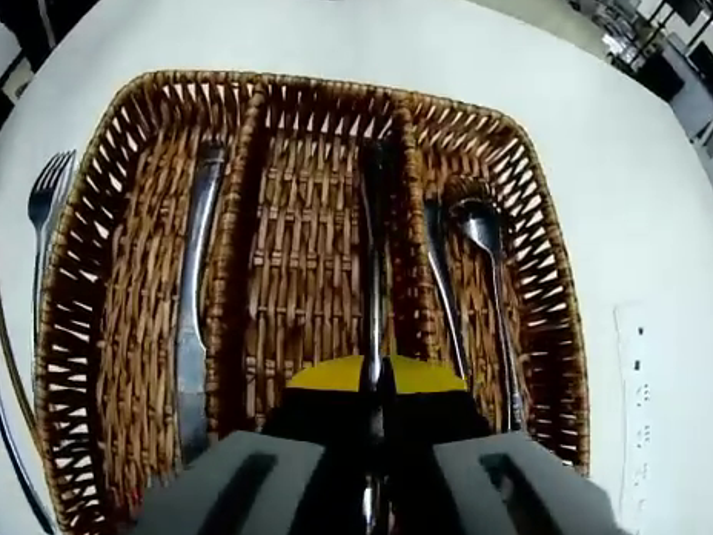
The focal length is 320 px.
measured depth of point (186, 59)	20 centimetres.
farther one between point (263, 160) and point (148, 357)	Point (263, 160).
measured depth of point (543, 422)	15 centimetres.
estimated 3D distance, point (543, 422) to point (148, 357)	21 centimetres.
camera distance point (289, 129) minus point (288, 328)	3 centimetres.
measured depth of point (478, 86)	25 centimetres.
